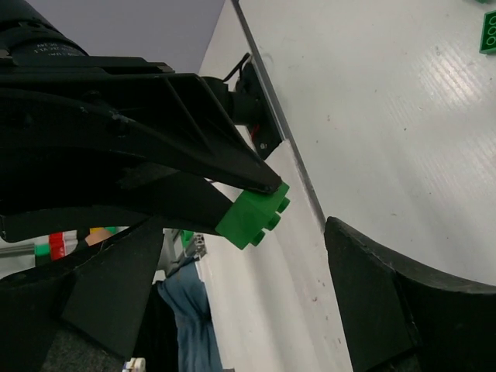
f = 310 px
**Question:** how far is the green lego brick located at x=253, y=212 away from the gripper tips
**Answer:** That's about 0.7 cm.

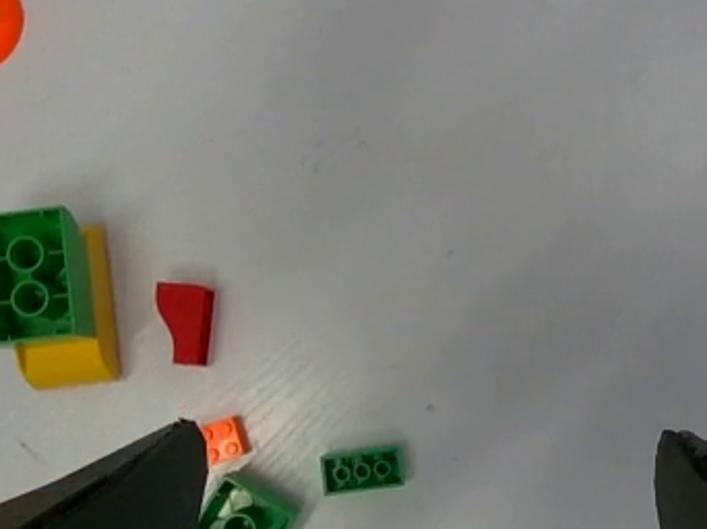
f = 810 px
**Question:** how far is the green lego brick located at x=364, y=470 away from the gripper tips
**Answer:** That's about 18.0 cm.

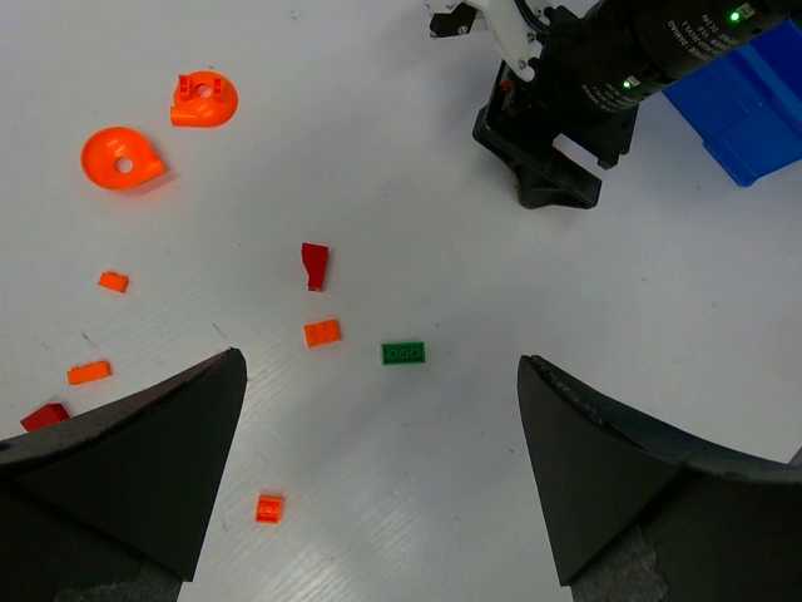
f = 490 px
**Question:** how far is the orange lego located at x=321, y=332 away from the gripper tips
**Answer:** That's about 21.3 cm.

